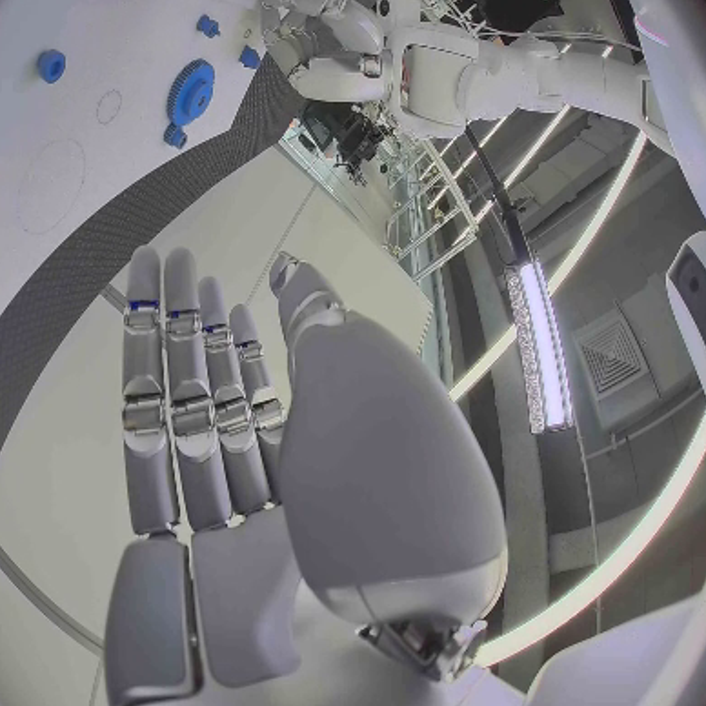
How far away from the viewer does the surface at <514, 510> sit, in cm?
173.3
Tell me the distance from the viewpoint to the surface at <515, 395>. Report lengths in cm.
209.4
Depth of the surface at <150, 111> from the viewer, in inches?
5.1
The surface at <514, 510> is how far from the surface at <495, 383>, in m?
1.016
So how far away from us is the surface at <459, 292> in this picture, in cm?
295.5
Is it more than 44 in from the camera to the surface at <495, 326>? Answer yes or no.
yes
